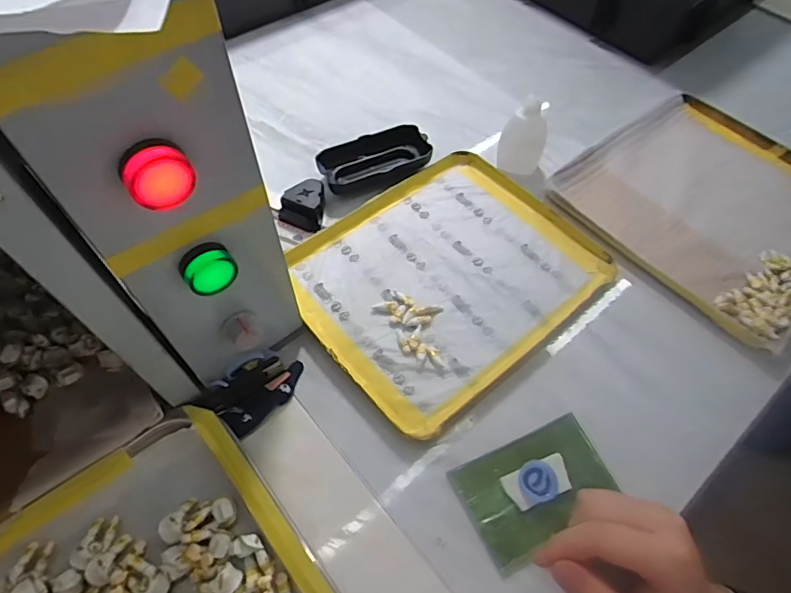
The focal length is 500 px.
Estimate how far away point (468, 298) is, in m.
0.436
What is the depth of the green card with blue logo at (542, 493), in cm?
34.4
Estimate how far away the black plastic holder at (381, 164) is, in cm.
50.7
